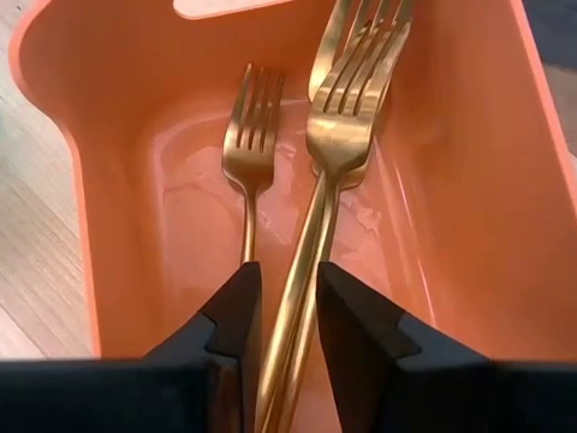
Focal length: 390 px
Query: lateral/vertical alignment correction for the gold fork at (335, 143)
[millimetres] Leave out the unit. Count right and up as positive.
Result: [16, 32]
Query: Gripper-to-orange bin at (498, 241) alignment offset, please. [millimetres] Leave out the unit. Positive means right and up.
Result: [67, 4]
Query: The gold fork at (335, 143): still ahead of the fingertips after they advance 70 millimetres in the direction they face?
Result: No
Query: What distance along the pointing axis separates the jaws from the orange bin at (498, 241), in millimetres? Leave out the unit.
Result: 17
